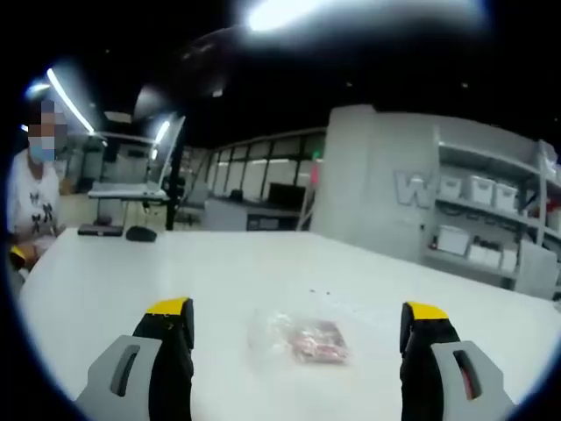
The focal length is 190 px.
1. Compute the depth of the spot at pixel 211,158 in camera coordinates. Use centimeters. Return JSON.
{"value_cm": 512.8}
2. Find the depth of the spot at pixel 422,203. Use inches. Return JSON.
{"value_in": 86.4}
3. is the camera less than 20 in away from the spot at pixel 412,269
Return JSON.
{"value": false}
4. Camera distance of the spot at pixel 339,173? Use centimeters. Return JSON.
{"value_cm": 276.9}
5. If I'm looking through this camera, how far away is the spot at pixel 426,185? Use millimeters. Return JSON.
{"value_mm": 2159}
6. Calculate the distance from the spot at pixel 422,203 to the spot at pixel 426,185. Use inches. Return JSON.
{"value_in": 10.8}
